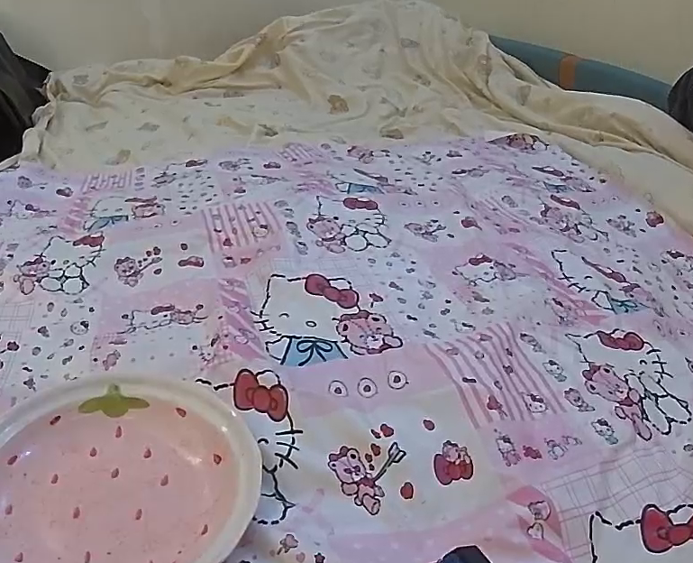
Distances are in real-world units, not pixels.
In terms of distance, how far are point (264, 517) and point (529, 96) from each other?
1105 millimetres

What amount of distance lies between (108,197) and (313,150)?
0.360 meters

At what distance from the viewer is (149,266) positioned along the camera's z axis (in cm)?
55.2

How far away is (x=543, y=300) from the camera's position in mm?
506

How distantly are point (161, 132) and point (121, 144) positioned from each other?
0.096m

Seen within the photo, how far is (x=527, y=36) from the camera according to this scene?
135.5 cm

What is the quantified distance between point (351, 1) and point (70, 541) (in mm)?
1672

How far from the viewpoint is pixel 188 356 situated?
41.1 centimetres

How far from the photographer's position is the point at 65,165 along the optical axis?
2.979ft

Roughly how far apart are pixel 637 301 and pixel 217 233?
459mm

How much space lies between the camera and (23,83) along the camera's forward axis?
122.6cm

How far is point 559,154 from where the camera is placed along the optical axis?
3.040ft

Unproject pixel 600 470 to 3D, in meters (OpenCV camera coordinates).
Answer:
(0.173, 0.111, 0.324)

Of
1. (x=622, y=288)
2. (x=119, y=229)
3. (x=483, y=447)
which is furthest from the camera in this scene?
(x=119, y=229)

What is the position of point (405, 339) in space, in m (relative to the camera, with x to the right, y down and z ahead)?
(0.048, 0.045, 0.441)

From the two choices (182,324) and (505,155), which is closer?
(182,324)

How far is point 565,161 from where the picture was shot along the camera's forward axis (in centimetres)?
90.3

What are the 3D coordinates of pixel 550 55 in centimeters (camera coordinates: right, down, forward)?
(52.1, -56.2, 122.5)

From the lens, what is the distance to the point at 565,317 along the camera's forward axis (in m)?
0.486

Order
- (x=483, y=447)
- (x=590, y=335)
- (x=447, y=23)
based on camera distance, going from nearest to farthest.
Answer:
1. (x=483, y=447)
2. (x=590, y=335)
3. (x=447, y=23)

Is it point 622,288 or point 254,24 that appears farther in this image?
point 254,24

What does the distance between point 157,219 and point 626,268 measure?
0.558 metres

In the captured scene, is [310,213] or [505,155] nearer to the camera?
[310,213]
